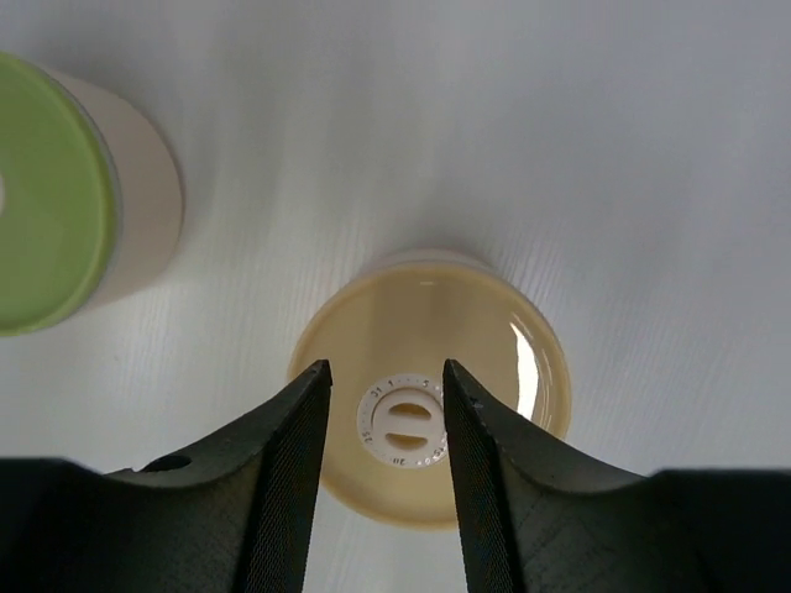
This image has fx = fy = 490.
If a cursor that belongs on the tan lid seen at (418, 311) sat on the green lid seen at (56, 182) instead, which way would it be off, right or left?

left

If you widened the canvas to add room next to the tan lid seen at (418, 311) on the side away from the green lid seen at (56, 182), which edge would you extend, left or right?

right

